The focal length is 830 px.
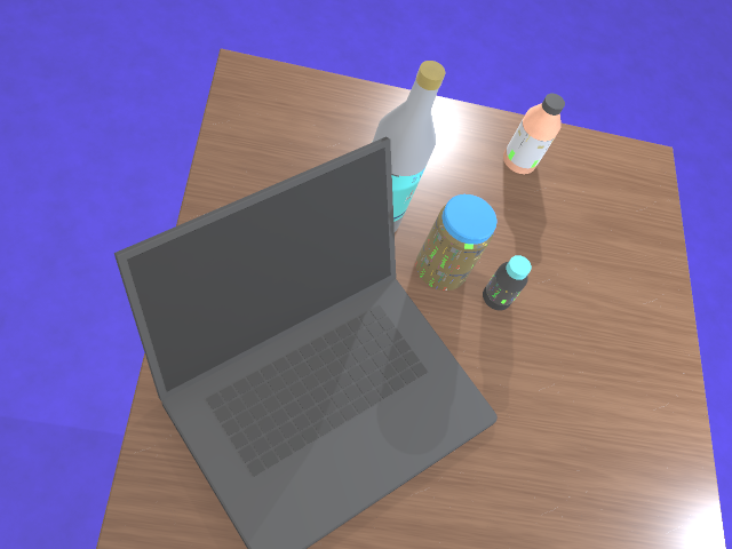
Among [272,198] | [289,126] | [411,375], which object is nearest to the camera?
[272,198]

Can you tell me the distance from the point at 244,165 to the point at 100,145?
882 millimetres

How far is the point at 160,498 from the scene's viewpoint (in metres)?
0.94

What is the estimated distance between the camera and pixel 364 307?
1.11 m

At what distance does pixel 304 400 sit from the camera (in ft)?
3.35

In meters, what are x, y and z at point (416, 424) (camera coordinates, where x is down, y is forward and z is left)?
(0.188, 1.039, -0.064)

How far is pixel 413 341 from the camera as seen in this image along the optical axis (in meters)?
1.10

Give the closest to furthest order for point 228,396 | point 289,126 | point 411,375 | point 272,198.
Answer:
point 272,198
point 228,396
point 411,375
point 289,126

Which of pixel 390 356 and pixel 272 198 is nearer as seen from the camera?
pixel 272 198

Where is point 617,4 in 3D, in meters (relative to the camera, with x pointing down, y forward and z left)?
(-0.847, 2.606, -0.786)

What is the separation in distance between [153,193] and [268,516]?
1130mm

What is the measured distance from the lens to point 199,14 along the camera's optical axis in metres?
2.21

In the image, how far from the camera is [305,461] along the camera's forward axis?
986mm

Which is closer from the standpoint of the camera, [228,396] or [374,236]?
[228,396]

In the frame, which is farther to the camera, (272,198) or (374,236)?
(374,236)

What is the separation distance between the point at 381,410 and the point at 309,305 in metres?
0.16

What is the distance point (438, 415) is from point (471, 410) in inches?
1.81

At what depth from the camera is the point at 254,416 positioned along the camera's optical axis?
99.9 centimetres

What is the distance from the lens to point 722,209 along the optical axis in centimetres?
226.3

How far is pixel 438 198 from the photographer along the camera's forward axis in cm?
123.9

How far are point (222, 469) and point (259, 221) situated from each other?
289 millimetres

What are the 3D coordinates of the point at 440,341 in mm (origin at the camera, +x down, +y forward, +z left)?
(89, 1105, -100)

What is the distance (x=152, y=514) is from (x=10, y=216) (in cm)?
109.3
